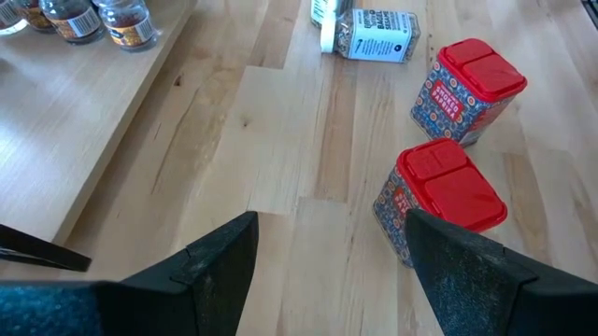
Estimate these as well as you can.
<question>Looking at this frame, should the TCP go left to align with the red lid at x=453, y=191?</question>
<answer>No.</answer>
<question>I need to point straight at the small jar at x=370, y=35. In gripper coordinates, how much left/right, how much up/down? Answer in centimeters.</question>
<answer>right: 6.6, then up: 8.2</answer>
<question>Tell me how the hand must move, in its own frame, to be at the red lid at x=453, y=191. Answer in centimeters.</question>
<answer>right: 8.5, then down: 2.1, then forward: 7.7</answer>
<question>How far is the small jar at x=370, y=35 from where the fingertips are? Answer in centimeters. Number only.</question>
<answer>29.1</answer>
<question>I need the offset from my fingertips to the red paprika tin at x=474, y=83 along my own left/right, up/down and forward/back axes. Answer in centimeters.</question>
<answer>right: 12.8, then up: 3.9, then forward: 15.4</answer>
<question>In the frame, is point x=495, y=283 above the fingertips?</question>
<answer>No.</answer>
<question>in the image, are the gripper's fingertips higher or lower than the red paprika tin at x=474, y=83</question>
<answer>Lower.</answer>
